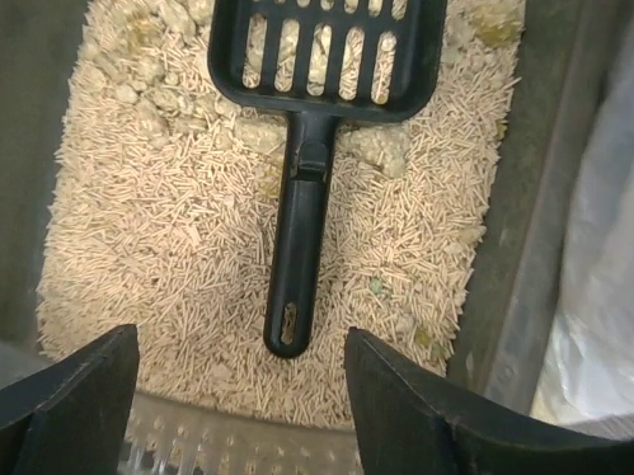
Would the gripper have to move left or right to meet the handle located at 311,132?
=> Right
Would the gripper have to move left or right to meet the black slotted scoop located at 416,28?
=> Right
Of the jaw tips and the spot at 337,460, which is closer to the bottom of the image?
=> The spot at 337,460
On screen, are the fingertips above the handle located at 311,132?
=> No
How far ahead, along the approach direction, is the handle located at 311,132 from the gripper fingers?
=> 10.9 cm
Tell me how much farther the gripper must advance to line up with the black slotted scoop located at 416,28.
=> 15.7 cm
